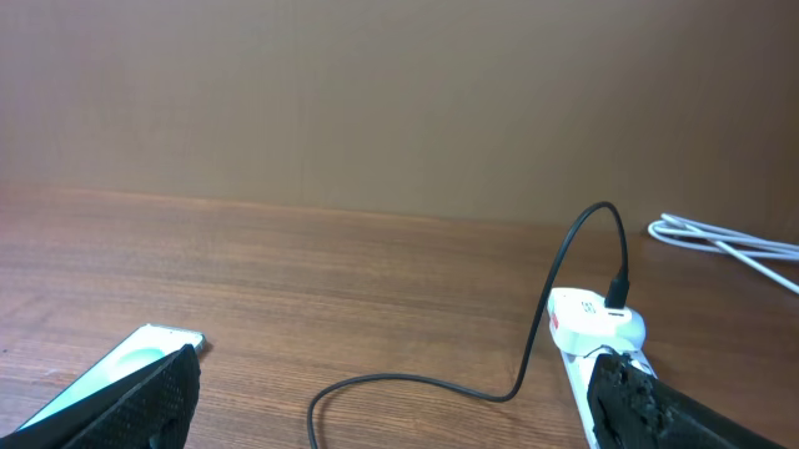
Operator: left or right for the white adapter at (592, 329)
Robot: Right
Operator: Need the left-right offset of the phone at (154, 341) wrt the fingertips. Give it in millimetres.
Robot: Left by 215 millimetres
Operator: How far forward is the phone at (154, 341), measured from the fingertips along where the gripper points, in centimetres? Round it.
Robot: 21 centimetres
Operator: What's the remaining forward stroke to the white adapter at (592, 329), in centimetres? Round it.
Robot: 19 centimetres
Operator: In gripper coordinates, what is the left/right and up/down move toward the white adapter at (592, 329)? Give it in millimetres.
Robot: Right by 158 millimetres, down by 143 millimetres
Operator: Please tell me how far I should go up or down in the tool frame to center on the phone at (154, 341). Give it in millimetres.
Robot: Down by 171 millimetres
